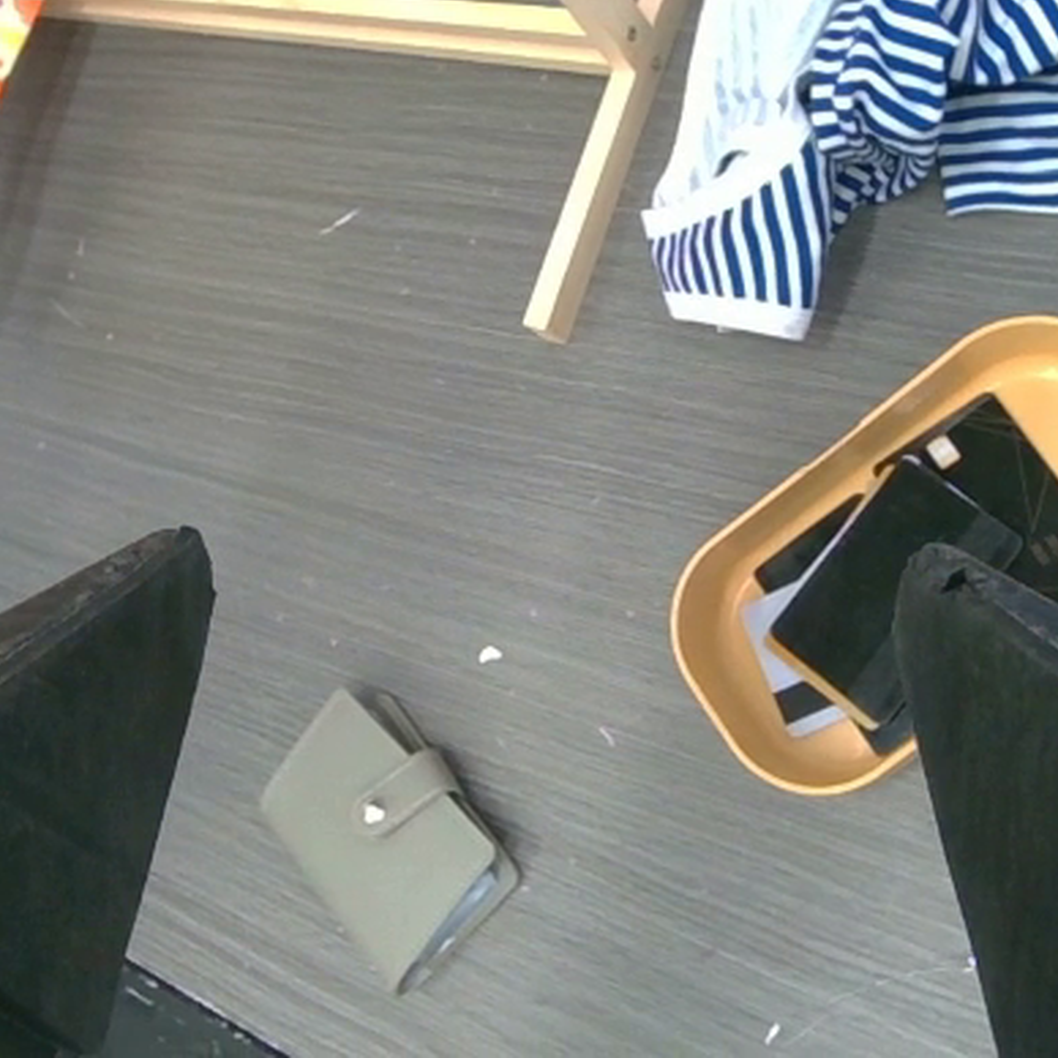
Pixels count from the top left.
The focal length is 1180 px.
Grasp planning: width of the grey-taupe card holder at 404,865? [centimeters] A rough figure will do. Reply in plain English.
11 centimeters, roughly.

